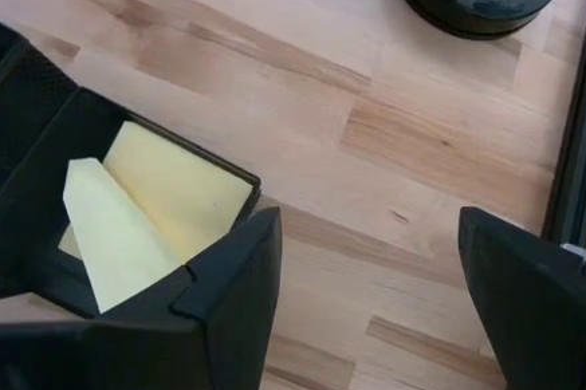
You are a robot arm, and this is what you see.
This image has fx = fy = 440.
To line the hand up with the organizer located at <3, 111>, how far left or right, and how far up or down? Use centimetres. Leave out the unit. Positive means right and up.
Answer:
(-14.6, 0.9)
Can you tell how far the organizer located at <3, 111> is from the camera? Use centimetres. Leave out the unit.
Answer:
17.4
